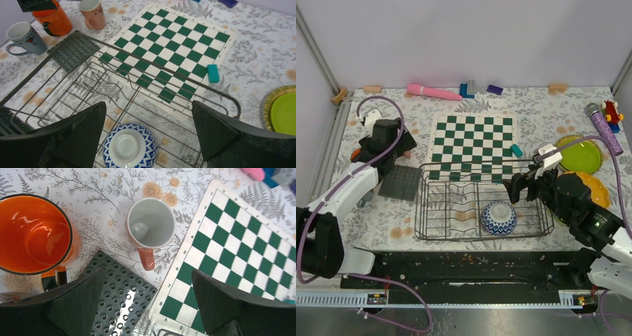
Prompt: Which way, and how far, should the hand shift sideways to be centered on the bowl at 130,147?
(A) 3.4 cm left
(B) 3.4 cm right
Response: (A)

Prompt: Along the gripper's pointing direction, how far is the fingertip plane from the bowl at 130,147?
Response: 0.7 cm

